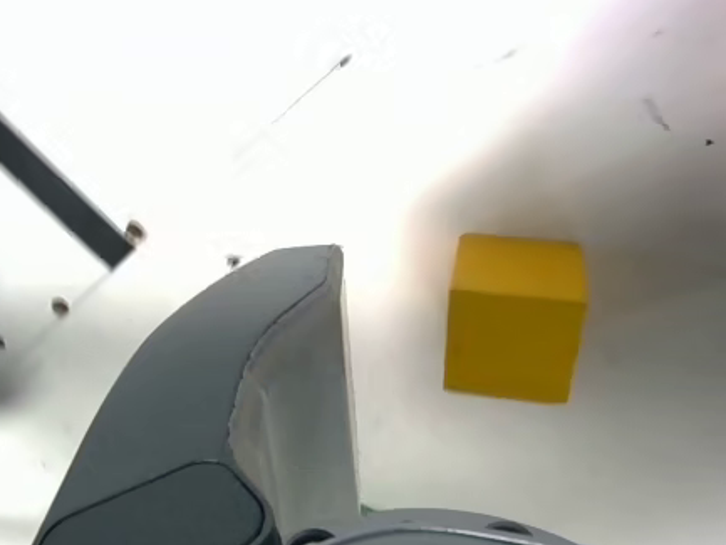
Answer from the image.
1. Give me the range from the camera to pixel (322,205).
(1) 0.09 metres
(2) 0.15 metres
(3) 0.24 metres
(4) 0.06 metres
(3) 0.24 metres
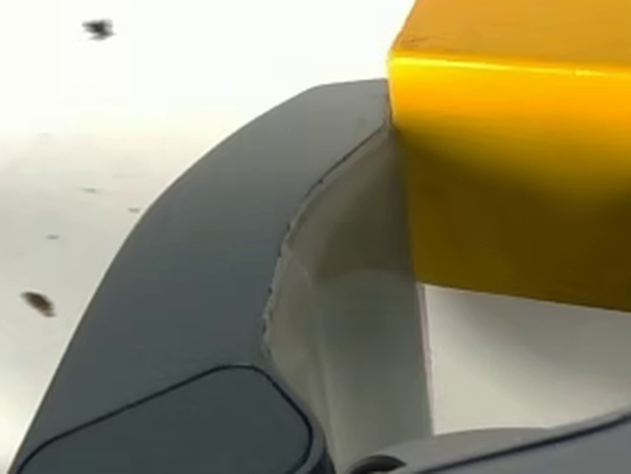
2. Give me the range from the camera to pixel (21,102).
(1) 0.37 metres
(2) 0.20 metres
(2) 0.20 metres
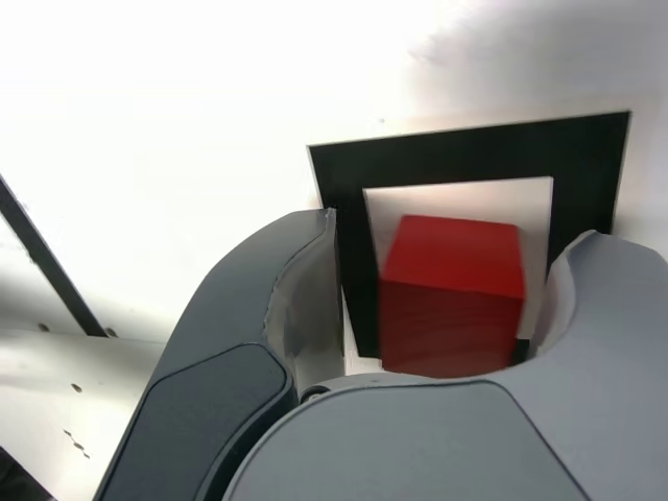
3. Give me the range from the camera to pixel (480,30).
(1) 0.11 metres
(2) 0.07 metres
(1) 0.11 metres
